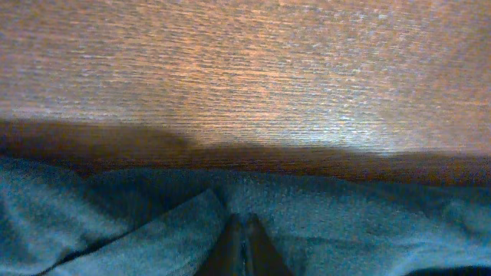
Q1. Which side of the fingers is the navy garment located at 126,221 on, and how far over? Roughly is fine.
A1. Roughly 5 centimeters left.

